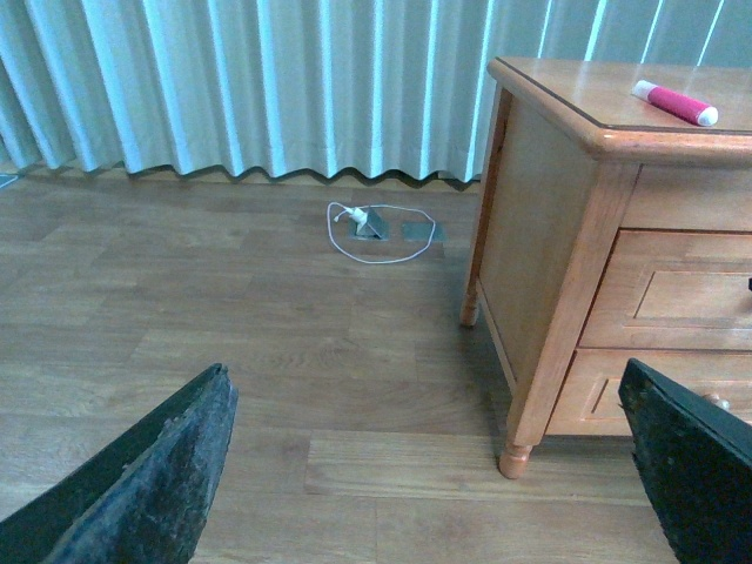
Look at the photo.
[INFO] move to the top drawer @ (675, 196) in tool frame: 0.26 metres to the right, then 0.07 metres down, then 0.33 metres forward.
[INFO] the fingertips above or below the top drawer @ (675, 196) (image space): Below.
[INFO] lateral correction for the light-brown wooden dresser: Right.
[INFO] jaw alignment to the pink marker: 0.26 metres to the right, then 0.00 metres up.
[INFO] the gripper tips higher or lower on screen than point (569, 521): Higher.
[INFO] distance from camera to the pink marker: 0.40 metres.
